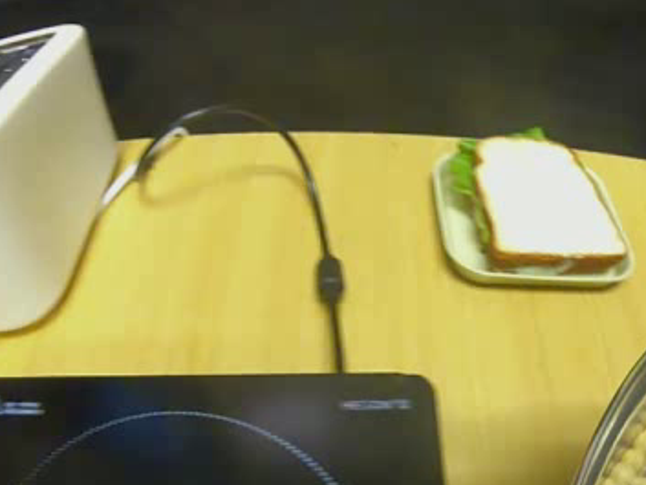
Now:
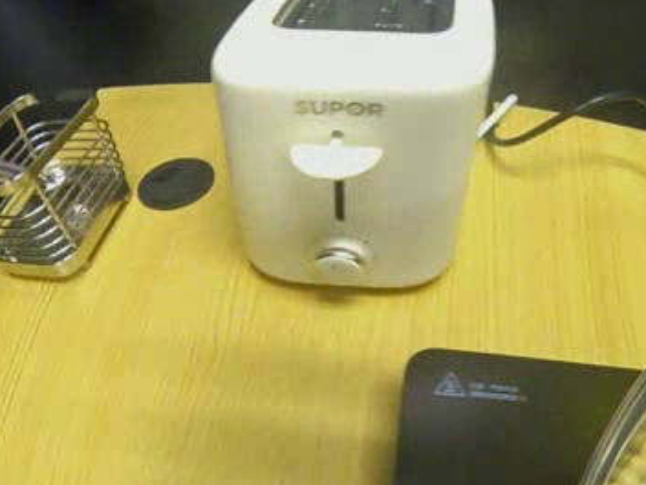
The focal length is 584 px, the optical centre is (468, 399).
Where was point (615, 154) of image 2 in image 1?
[265, 163]
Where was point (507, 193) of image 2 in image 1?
[143, 224]
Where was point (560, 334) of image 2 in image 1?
[142, 349]
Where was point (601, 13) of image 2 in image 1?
[269, 25]
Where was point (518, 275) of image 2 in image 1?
[122, 300]
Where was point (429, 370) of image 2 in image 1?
out of view
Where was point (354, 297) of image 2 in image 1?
out of view
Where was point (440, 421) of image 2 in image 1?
out of view
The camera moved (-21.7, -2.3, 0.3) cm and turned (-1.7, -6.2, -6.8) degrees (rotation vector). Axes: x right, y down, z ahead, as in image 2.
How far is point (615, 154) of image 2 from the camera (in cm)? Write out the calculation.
Same point in image 1: (265, 163)
Lens distortion: too large to triangulate
Estimated depth ≈ 44.6 cm
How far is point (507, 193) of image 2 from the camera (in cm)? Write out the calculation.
Same point in image 1: (143, 224)
Lens distortion: too large to triangulate
Estimated depth ≈ 39.7 cm
